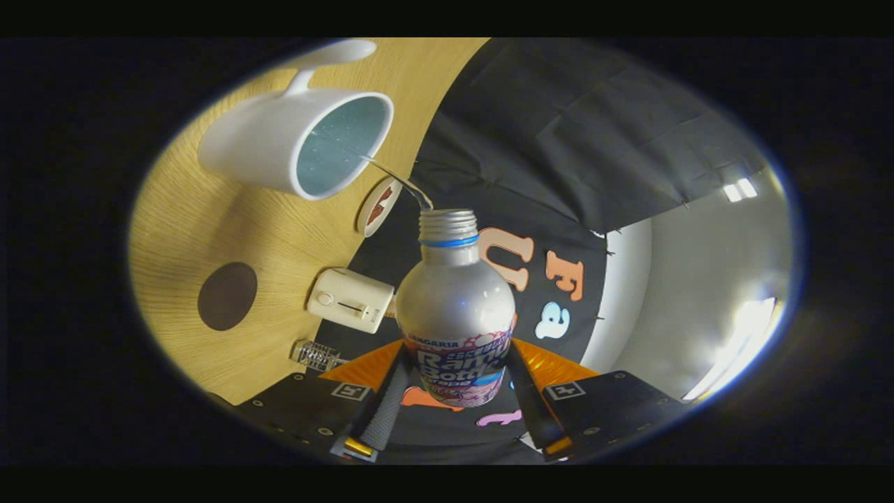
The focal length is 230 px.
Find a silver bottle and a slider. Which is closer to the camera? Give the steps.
Silver bottle: pixel (455, 308), depth ≈ 9.8 cm
Slider: pixel (360, 310), depth ≈ 43.5 cm
Comparison: 9.8 < 43.5
Answer: silver bottle
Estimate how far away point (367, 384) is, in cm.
8.7
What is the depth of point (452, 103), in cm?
54.2
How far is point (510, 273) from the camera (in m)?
0.835
